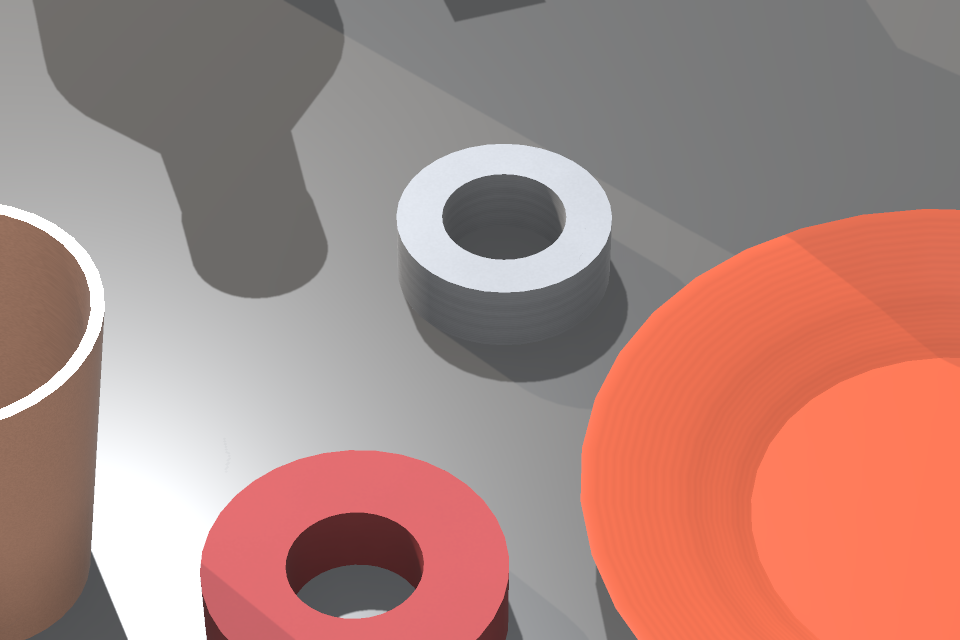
Measure the straight-line distance from the spot at pixel x=907, y=379 to the spot at pixel x=405, y=530. I need it in metres. Number only.
Answer:
0.140
Need depth of the spot at pixel x=907, y=379 from the camera. I need it in metres. Number only.
Answer:
0.779
What's the camera depth reading for the spot at pixel x=195, y=514, in metres? Number only.
Answer:
0.753
